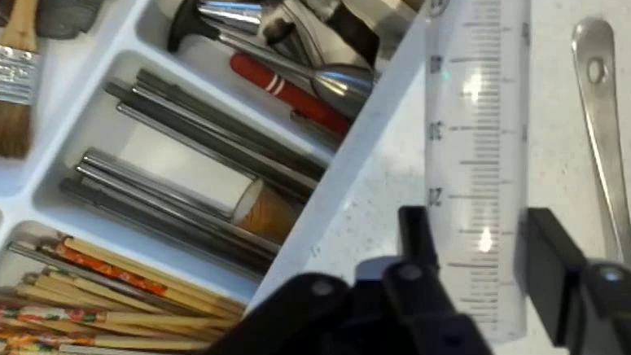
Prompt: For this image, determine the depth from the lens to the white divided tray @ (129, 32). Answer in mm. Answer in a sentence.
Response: The distance between the lens and the white divided tray @ (129, 32) is 364 mm.

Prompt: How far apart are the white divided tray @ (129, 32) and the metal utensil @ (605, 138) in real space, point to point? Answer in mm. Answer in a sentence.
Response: The actual distance between the white divided tray @ (129, 32) and the metal utensil @ (605, 138) is close to 301 mm.

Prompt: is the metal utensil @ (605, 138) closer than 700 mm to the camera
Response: yes

